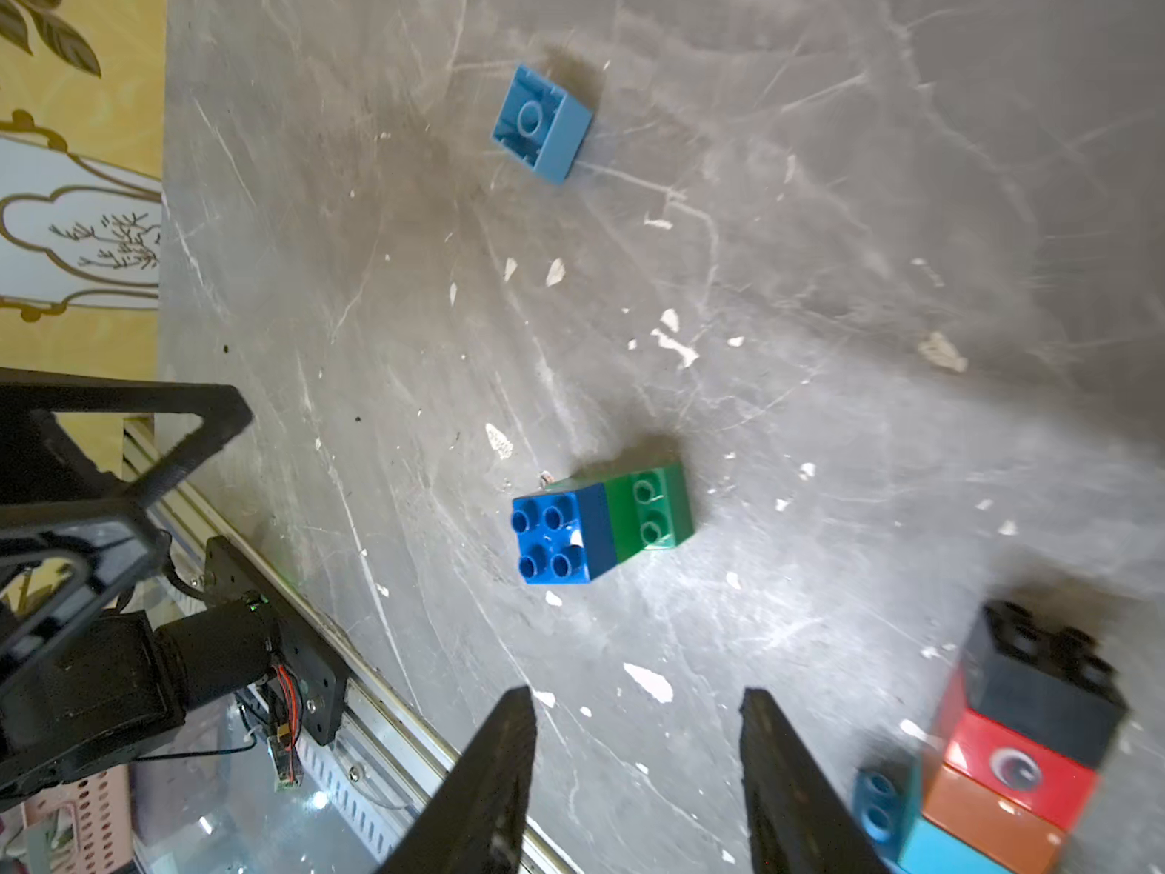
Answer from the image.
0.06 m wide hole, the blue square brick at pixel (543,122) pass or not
yes

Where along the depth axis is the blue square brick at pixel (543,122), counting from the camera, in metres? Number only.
0.220

